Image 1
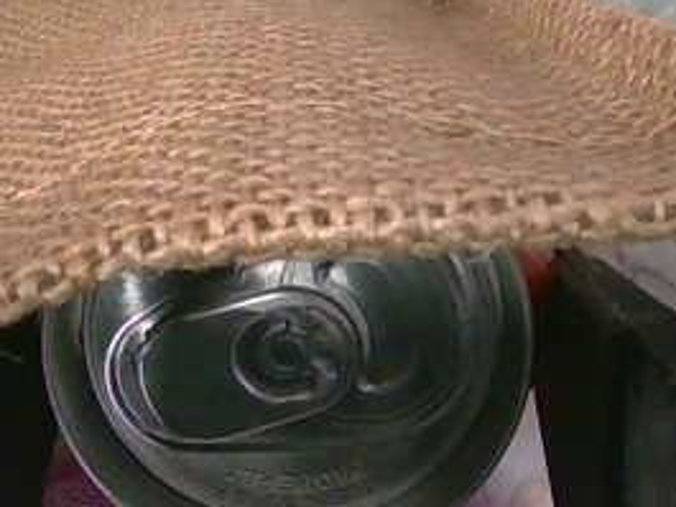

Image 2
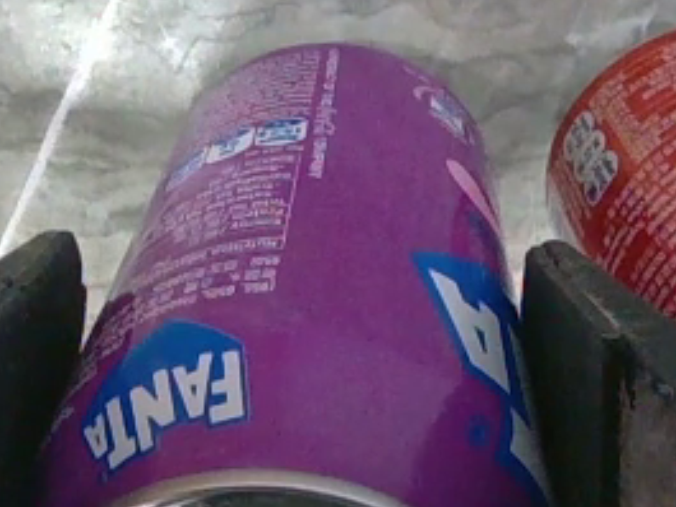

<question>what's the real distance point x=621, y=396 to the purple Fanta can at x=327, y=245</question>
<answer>4.6 cm</answer>
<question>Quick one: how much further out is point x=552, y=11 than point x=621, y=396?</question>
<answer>9.4 cm</answer>
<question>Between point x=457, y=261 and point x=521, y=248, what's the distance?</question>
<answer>8.8 cm</answer>
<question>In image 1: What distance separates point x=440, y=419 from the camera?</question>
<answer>11.9 cm</answer>
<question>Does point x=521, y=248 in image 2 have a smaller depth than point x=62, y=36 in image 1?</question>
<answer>no</answer>
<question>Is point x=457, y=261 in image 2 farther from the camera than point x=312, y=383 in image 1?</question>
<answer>yes</answer>
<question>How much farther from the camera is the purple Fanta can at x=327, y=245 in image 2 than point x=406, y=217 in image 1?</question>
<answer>5.9 cm</answer>
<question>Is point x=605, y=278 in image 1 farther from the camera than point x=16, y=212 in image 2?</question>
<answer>no</answer>
